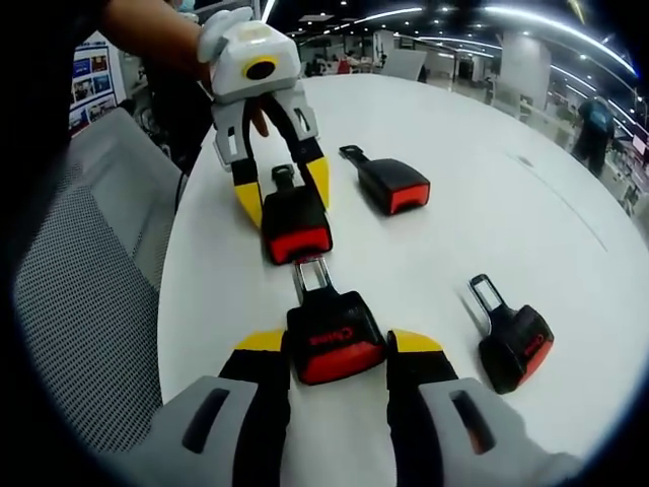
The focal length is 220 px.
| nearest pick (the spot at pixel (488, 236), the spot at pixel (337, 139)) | The spot at pixel (488, 236) |
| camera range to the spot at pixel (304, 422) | 91 millimetres |
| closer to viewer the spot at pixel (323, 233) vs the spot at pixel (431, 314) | The spot at pixel (431, 314) |
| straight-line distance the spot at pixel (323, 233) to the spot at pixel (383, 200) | 68 millimetres |
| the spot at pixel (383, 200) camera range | 191 millimetres |
